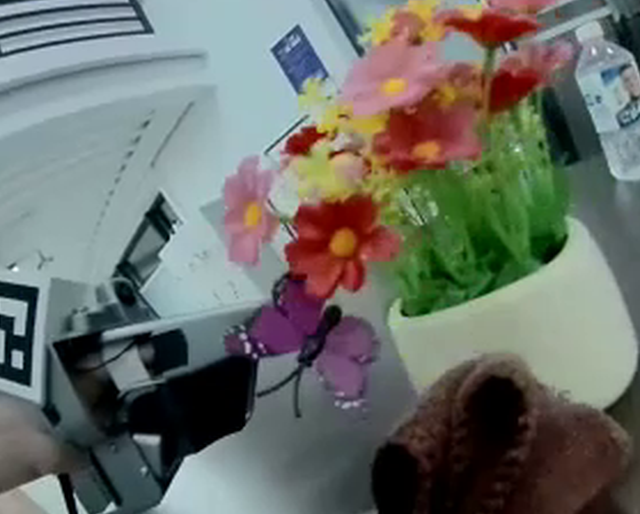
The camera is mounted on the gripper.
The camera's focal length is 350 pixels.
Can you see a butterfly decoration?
Yes, there is a purple butterfly decoration in view.

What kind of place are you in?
I'm indoors, in a room with pale walls and a grey tabletop.

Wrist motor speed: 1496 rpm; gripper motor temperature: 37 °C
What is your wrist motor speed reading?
My wrist motor speed reads 1496 rpm.

What's the distance to the small cream round flower pot at <521, 338> from the camera position, in meters?
0.12

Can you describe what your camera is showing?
A pale pot of red, pink and yellow flowers stands on a grey surface, with a purple butterfly, a fuzzy brown item and a gripper-like device in front and a clear bottle behind.

Is the camera more than 5 meters away from point <216, 125>? Answer yes or no.
No

I'm trying to figure out if point <595, 228> or point <186, 145> is closer to the camera. Which?
point <595, 228>

